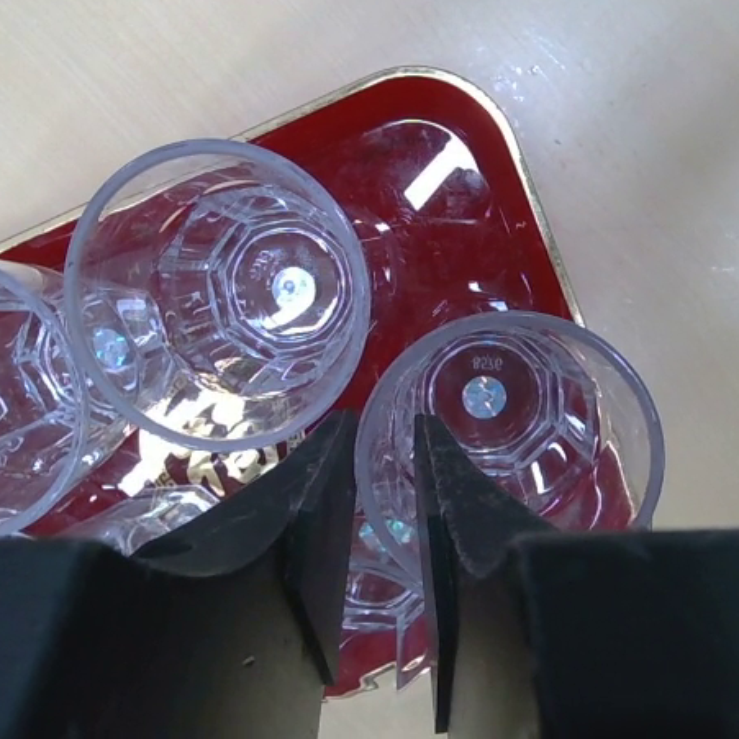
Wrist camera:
<question>With respect to the gripper, is the dark red tray located at (512, 223) located on the left or on the right?</question>
<answer>Right.</answer>
